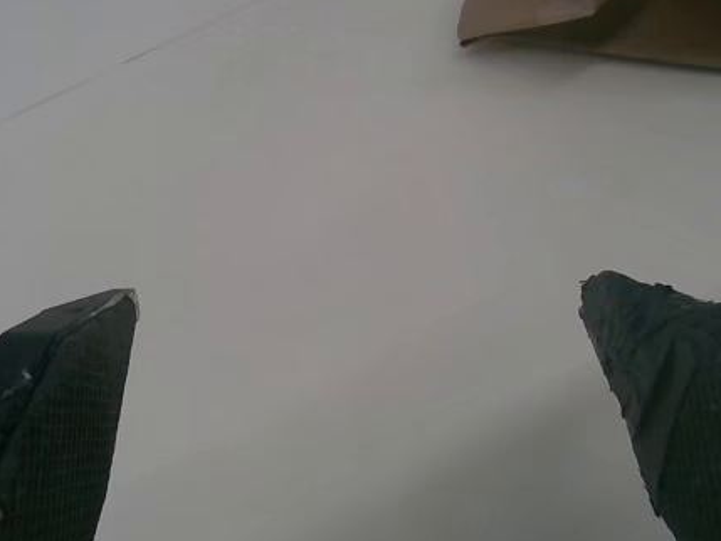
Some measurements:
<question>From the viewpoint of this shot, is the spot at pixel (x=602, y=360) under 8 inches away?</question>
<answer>Yes.</answer>
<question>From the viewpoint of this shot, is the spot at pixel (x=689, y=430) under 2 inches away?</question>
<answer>No.</answer>
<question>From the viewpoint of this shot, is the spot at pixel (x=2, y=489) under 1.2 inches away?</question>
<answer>No.</answer>
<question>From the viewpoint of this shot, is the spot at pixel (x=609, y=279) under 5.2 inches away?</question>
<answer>Yes.</answer>
